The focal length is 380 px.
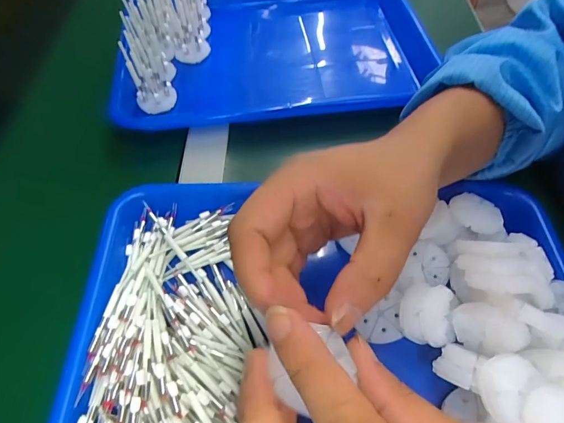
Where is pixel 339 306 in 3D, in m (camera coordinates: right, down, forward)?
(0.025, 0.042, 0.167)

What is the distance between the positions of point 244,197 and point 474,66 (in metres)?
0.191

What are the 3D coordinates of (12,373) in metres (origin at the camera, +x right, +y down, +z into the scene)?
(-0.485, 0.292, 0.666)

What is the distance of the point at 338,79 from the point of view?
0.418 meters

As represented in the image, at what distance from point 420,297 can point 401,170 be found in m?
0.097

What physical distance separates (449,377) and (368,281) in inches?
4.09

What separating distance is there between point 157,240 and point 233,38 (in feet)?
0.937

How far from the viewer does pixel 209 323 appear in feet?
0.824

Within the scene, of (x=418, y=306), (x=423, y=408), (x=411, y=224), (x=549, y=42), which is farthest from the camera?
(x=549, y=42)

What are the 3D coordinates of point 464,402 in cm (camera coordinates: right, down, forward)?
(10.9, 11.5, 23.0)

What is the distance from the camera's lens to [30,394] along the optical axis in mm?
670

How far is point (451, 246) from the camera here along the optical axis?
0.928ft

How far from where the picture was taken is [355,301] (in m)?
0.168

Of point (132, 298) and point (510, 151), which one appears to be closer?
point (132, 298)

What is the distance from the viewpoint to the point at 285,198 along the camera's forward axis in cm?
18.6

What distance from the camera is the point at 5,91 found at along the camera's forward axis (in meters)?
0.593

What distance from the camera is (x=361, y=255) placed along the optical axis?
0.176m

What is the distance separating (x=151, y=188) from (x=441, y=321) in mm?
230

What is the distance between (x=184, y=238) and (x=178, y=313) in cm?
5.9

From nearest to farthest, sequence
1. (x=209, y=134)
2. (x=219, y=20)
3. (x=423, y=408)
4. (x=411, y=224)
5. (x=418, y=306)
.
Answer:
1. (x=423, y=408)
2. (x=411, y=224)
3. (x=418, y=306)
4. (x=209, y=134)
5. (x=219, y=20)

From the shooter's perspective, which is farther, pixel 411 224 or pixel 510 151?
pixel 510 151

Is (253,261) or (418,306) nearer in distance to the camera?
(253,261)

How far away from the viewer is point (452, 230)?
0.282 metres
